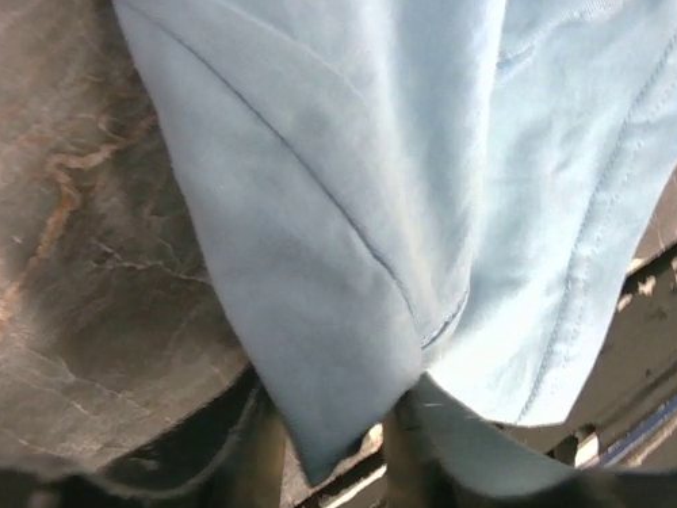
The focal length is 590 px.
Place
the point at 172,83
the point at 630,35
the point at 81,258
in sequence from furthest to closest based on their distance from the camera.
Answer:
the point at 630,35
the point at 81,258
the point at 172,83

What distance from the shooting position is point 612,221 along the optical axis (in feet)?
0.620

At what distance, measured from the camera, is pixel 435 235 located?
12.0cm

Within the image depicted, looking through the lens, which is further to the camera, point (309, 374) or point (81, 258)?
point (81, 258)

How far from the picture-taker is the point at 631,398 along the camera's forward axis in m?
0.223

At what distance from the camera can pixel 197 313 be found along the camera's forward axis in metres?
0.143

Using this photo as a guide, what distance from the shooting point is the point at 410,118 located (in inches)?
4.59

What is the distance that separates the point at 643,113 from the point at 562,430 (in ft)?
0.369

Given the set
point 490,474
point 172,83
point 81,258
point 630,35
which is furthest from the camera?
point 630,35

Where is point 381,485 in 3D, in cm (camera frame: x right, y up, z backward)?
(1.3, -7.3, -18.1)

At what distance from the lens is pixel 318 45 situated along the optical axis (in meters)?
0.106

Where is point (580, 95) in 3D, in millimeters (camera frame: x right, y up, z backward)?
(71, 46, -174)

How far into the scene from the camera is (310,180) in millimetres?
105

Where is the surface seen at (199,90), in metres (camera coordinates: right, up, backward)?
(-0.025, 0.029, -0.105)

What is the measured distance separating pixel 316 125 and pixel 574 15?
0.085m

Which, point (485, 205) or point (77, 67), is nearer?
point (77, 67)

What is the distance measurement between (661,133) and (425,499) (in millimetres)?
161

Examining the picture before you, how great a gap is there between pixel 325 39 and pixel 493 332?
105mm

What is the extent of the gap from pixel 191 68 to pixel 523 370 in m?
0.137

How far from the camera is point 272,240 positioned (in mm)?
106

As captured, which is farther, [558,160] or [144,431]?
[558,160]

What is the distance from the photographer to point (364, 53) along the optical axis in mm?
109
